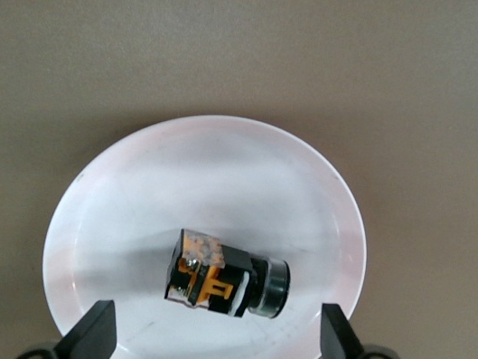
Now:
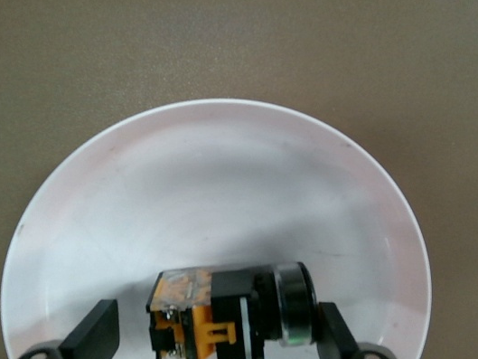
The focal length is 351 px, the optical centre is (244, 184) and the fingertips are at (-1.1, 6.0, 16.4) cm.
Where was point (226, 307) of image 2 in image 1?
[234, 273]
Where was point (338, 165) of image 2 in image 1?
[323, 189]
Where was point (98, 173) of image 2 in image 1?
[145, 147]
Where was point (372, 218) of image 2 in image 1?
[336, 232]
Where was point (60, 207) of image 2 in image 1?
[110, 166]
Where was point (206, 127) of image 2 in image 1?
[237, 136]
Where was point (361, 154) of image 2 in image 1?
[344, 188]
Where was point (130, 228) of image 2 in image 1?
[156, 193]
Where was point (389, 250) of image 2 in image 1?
[340, 257]
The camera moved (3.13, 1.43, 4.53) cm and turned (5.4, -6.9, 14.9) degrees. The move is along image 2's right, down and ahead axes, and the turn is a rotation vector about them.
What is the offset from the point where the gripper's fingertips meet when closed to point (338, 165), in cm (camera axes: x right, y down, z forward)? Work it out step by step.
Match in image 1: (323, 189)
Lens distortion: small
With the camera's turn undone = (323, 189) rotated by (-5.4, 6.9, -14.9) degrees = (372, 196)
Disparity in x = 372 - 338 = 34 px
Pixels from centre = 372 - 244 = 128 px
Depth = (focal length * move right - pixels from centre * move ahead) / disparity = (351 * 3.13 - 128 * 4.53) / 34 = (1098.63 - 579.84) / 34 = 518.79 / 34 = 15.3 cm
Right of the camera = (x - centre x) * depth / focal length = (338 - 244) * 15.3 / 351 = 4.1 cm
Down from the camera = (y - centre y) * depth / focal length = (165 - 184) * 15.3 / 351 = -0.8 cm
From the fingertips = (right, down, depth) - fingertips = (4.1, -0.8, 15.3) - (-1.1, 6.0, 16.4) = (5.2, -6.8, -1.1) cm
Between the fingers? no
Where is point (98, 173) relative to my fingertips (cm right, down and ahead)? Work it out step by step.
Match in image 1: (145, 147)
Lens distortion: small
With the camera's turn undone = (145, 147) rotated by (-5.4, 6.9, -14.9) degrees = (187, 201)
Disparity in x = 187 - 98 = 89 px
Pixels from centre = 187 - 244 = -57 px
Depth = (focal length * move right - pixels from centre * move ahead) / disparity = (351 * 3.13 - (-57) * 4.53) / 89 = (1098.63 - (-258.21)) / 89 = 1356.84 / 89 = 15.2 cm
Right of the camera = (x - centre x) * depth / focal length = (98 - 244) * 15.2 / 351 = -6.3 cm
Down from the camera = (y - centre y) * depth / focal length = (173 - 184) * 15.2 / 351 = -0.5 cm
From the fingertips = (right, down, depth) - fingertips = (-6.3, -0.5, 15.2) - (-1.1, 6.0, 16.4) = (-5.2, -6.5, -1.2) cm
Between the fingers? no
